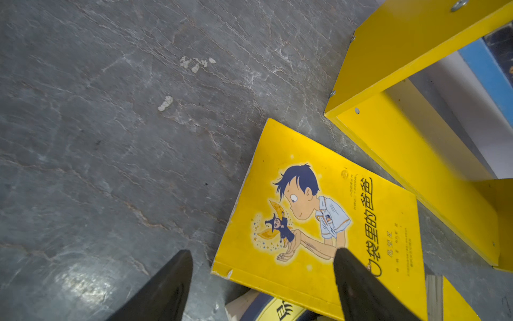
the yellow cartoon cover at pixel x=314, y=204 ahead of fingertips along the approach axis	8 centimetres
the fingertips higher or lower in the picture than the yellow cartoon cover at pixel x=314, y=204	lower
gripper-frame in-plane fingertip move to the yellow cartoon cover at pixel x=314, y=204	6 centimetres to the right, 4 centimetres down
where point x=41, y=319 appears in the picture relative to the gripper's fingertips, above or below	below
